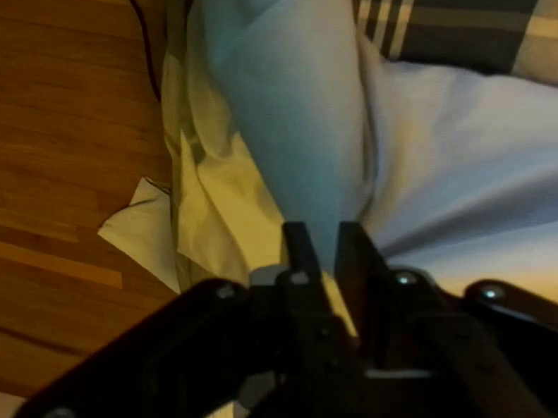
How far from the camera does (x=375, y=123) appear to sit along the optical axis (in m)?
0.229

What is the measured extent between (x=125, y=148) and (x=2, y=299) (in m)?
0.849

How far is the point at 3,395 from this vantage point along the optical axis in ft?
6.349

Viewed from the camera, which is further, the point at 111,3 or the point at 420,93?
the point at 111,3

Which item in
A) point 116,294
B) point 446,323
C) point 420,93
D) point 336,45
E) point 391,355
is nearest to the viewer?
point 446,323

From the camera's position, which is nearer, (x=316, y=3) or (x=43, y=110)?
(x=316, y=3)

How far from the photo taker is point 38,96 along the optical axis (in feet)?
3.695

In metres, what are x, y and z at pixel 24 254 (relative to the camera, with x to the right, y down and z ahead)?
(-0.754, 0.136, 1.466)

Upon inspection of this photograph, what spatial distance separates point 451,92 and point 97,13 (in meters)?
0.903

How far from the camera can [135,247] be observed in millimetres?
1294

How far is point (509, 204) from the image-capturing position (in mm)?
219

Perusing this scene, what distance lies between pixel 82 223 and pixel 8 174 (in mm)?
229

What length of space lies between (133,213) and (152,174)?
0.124 meters

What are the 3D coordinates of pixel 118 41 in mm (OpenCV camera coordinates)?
(-319, -335, 1002)

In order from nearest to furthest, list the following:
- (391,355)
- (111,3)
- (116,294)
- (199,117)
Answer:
(391,355) → (199,117) → (111,3) → (116,294)

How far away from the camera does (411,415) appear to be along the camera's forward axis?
8.9 cm

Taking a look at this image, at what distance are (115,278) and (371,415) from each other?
1445mm

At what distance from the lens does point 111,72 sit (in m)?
1.047

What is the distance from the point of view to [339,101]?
0.218 meters

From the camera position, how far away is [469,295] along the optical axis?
131 mm

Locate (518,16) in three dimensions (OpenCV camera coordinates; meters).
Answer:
(0.122, -0.099, 0.280)

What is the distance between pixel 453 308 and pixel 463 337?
0.023 metres

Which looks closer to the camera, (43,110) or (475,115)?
(475,115)
